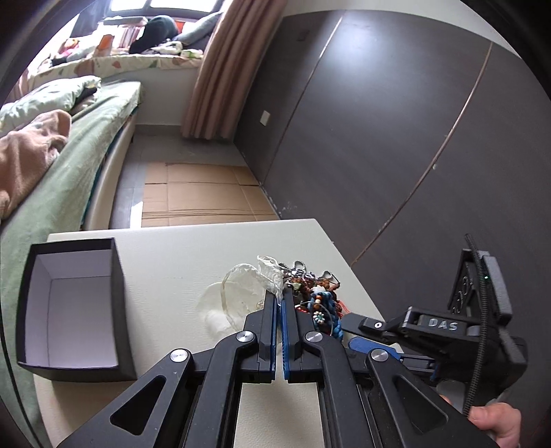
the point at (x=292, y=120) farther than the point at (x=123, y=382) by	0.847 metres
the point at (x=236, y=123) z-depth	1.471 metres
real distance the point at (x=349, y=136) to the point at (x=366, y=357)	0.793 metres
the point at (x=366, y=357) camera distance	0.066 metres
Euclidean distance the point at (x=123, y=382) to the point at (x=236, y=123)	1.722 metres
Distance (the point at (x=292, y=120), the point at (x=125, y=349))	1.113 metres
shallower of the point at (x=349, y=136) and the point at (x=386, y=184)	the point at (x=386, y=184)
